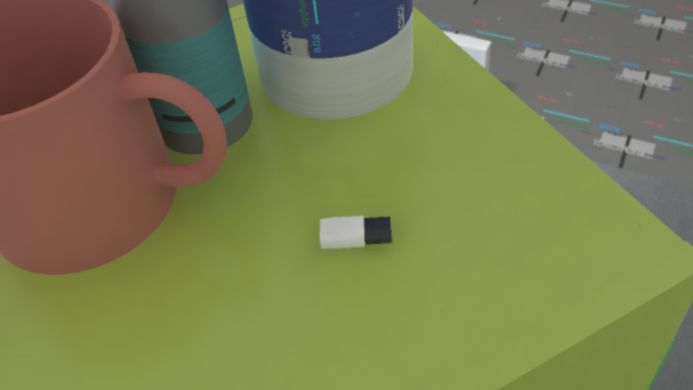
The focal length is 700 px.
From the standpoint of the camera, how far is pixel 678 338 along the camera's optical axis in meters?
0.890

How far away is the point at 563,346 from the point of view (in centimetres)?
27.0

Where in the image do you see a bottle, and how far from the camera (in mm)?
(176, 19), 298 mm

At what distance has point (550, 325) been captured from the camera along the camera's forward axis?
0.276 m

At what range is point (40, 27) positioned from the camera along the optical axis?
31.6 centimetres

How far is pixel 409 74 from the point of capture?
14.94 inches

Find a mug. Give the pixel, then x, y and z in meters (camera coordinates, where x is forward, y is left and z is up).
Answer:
(56, 152), at (0.264, 0.110, 0.016)

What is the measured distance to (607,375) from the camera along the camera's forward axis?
1.051 feet

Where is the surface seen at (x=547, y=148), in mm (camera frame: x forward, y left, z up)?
(341, -99, 23)

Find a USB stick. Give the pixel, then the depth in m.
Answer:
[354, 232], 0.305 m

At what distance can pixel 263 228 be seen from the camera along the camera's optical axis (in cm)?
32.1

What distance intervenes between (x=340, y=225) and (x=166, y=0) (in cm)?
12.2

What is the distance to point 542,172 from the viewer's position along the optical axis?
33.0 centimetres

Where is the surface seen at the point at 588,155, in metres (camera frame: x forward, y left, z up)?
(2.348, -0.821, 0.134)
